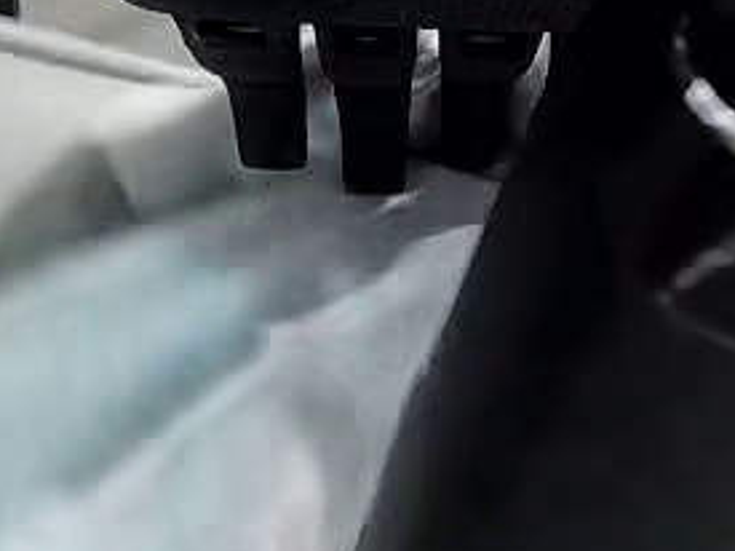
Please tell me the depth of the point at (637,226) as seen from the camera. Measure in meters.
0.063 meters
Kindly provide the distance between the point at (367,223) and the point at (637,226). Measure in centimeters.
10.0 centimeters
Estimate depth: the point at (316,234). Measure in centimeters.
16.0 centimeters
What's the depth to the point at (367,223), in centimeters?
16.0 centimeters
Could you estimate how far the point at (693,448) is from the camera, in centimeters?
7.1 centimeters
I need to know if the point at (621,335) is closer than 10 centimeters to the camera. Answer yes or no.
Yes
